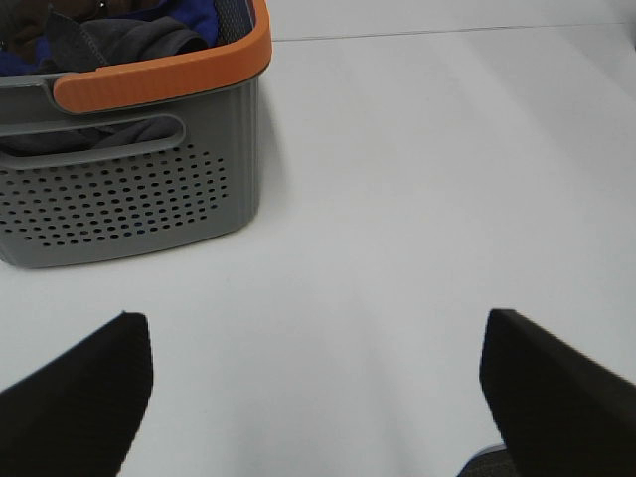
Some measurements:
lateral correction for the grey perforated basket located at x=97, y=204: Left by 6.3 inches.
